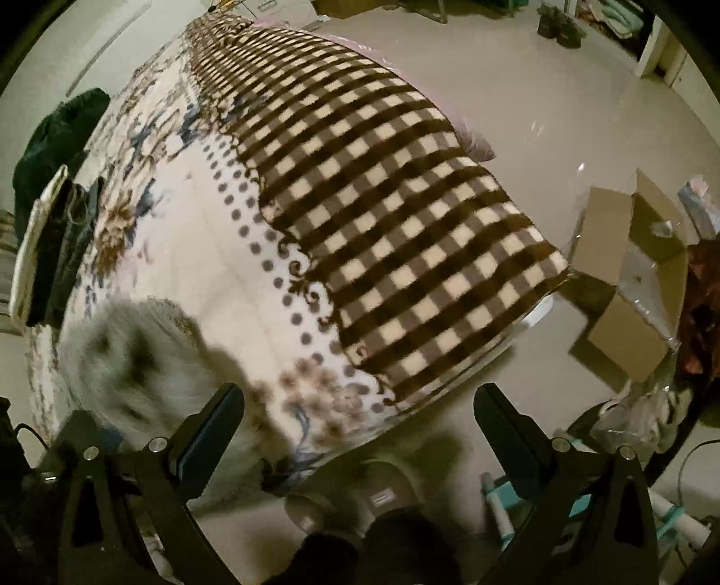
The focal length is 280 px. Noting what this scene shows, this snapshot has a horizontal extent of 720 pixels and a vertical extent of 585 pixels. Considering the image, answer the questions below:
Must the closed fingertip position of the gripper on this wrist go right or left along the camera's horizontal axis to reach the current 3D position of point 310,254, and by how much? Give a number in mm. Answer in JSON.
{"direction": "left", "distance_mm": 39}

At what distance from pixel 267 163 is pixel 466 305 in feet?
0.67

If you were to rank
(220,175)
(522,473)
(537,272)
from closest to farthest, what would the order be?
1. (522,473)
2. (537,272)
3. (220,175)

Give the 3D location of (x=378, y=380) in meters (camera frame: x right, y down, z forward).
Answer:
(0.013, 0.051, 0.185)

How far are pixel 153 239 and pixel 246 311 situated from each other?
170 mm

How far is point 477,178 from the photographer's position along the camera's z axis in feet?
0.58

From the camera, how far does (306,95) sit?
0.20 meters

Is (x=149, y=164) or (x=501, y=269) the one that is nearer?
(x=501, y=269)

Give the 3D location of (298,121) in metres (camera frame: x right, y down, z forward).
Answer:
(-0.056, -0.170, 0.204)

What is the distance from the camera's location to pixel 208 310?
0.22m

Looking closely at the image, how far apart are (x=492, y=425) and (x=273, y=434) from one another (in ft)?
0.57

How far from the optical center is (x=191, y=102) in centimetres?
27.0

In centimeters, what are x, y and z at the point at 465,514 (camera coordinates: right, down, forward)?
(30.3, 60.0, 57.8)

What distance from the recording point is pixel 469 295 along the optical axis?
0.17m

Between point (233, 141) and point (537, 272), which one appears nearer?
point (537, 272)

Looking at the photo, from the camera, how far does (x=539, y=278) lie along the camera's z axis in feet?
0.51

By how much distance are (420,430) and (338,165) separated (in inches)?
25.98

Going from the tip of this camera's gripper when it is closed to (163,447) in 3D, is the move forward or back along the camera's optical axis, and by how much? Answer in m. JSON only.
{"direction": "back", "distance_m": 0.069}

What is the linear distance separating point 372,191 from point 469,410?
24.97 inches

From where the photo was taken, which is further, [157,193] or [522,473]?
[157,193]

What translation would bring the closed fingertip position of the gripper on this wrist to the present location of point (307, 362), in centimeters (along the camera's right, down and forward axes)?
(-4.0, 0.4, 6.9)

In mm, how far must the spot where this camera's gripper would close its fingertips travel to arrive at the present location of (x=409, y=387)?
61

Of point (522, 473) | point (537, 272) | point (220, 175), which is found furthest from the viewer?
point (220, 175)

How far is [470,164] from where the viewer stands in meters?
0.18

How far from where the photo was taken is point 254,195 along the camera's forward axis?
0.21m

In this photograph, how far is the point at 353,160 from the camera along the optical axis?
191mm

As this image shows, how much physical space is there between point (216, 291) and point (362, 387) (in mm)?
148
